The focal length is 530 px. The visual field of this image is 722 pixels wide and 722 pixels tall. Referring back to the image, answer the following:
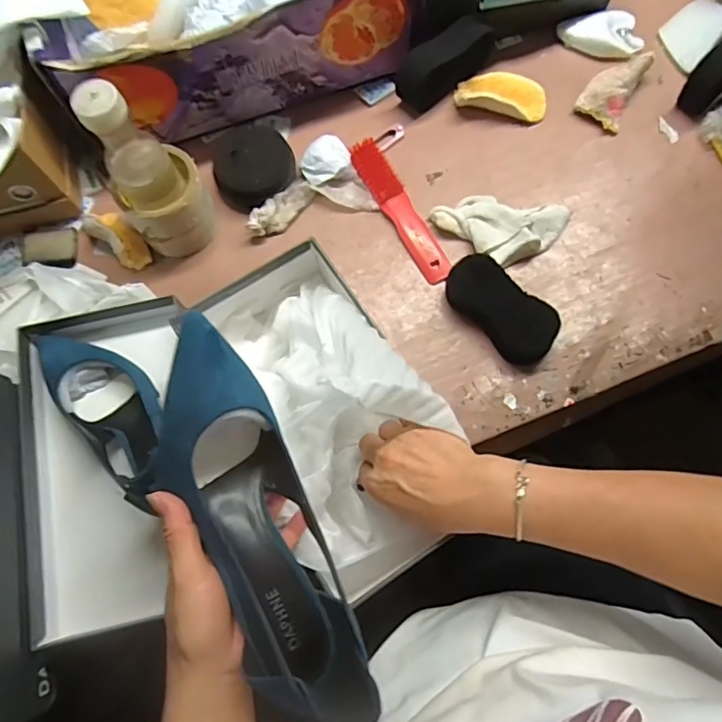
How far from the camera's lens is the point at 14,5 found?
19.57 inches

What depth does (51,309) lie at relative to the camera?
1.857 feet

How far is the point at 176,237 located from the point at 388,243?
9.08 inches

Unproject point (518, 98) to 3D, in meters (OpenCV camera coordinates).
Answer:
(0.189, -0.314, 0.634)

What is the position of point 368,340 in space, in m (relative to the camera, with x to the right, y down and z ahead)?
(0.007, -0.018, 0.447)

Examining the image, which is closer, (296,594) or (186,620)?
(186,620)

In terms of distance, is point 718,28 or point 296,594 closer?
point 296,594

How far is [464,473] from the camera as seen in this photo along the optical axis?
0.391 meters

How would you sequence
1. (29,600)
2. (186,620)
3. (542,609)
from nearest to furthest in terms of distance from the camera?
(186,620) < (542,609) < (29,600)

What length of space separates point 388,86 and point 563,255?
30.1cm

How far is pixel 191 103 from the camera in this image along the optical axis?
1.943 feet

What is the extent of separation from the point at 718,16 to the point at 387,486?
0.692m

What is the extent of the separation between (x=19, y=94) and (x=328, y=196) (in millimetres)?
319

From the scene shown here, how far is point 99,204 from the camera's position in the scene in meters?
0.629

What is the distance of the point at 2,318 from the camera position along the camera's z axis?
0.565 m

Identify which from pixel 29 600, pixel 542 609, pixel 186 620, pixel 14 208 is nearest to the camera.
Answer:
pixel 186 620

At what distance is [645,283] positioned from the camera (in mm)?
575

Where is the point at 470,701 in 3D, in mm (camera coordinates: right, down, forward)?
(71, 220, 342)

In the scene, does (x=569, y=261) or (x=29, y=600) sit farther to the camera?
(x=569, y=261)

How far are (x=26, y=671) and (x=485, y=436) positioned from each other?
454 millimetres

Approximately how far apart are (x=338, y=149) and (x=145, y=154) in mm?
212

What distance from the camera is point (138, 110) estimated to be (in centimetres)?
57.9

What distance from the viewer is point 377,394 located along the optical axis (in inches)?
15.41
